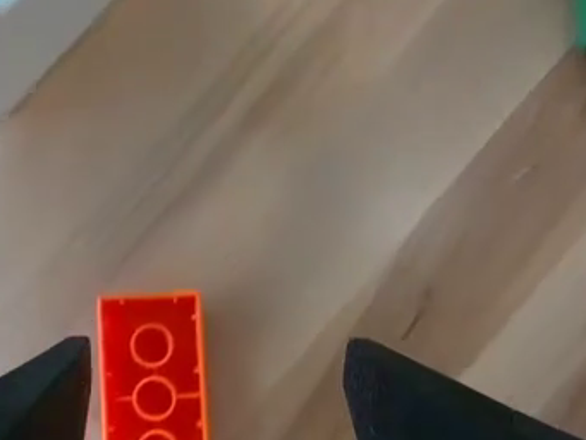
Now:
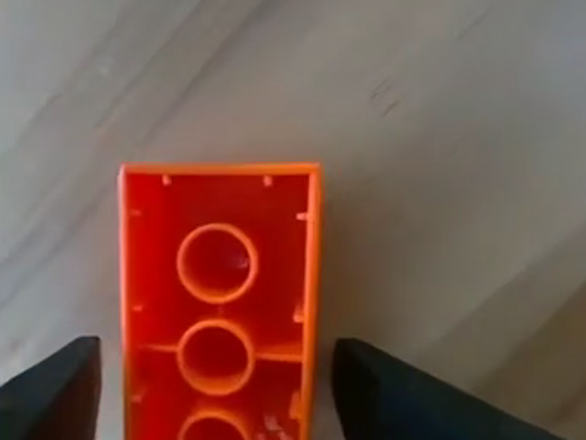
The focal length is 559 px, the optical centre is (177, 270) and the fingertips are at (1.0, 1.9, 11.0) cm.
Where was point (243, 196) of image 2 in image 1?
[162, 309]
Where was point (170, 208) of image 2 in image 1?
[125, 317]
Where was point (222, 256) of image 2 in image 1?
[154, 341]
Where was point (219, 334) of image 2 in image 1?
[155, 384]
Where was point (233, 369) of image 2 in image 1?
[164, 405]
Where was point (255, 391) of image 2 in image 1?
[177, 416]
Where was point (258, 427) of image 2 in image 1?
[180, 437]
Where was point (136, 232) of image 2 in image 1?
[107, 331]
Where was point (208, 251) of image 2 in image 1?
[147, 339]
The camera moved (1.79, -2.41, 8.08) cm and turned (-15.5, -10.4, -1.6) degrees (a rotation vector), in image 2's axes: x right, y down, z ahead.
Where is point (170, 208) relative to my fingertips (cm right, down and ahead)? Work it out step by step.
Same point in image 1: (125, 317)
Lens distortion: small
With the camera's turn undone = (125, 317) rotated by (15.5, 10.4, 1.6) degrees = (228, 164)
Disparity in x = 228 - 170 = 58 px
Pixels from centre = 228 - 177 = 51 px
Depth = (focal length * move right - pixels from centre * move ahead) / disparity = (559 * 1.79 - 51 * 8.08) / 58 = (1000.61 - 412.08) / 58 = 588.53 / 58 = 10.1 cm
Right of the camera = (x - centre x) * depth / focal length = (170 - 177) * 10.1 / 559 = -0.1 cm
Down from the camera = (y - centre y) * depth / focal length = (208 - 270) * 10.1 / 559 = -1.1 cm
From the fingertips = (right, down, depth) - fingertips = (-0.1, -1.1, 10.1) - (1.0, 1.9, 11.0) = (-1.1, -3.0, -0.9) cm
Between the fingers? no
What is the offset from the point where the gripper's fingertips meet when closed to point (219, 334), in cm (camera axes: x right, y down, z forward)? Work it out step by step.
Same point in image 1: (155, 384)
Lens distortion: small
With the camera's turn undone = (155, 384) rotated by (15.5, 10.4, 1.6) degrees = (256, 232)
Disparity in y = 232 - 334 = -102 px
Pixels from centre = 232 - 270 = -38 px
Depth = (focal length * move down - pixels from centre * move ahead) / disparity = (559 * (-2.41) - (-38) * 8.08) / (-102) = (-1347.19 - (-307.04)) / (-102) = -1040.15 / (-102) = 10.2 cm
Right of the camera = (x - centre x) * depth / focal length = (219 - 177) * 10.2 / 559 = 0.8 cm
Down from the camera = (y - centre y) * depth / focal length = (334 - 270) * 10.2 / 559 = 1.2 cm
From the fingertips = (right, down, depth) - fingertips = (0.8, 1.2, 10.2) - (1.0, 1.9, 11.0) = (-0.2, -0.7, -0.8) cm
Between the fingers? yes
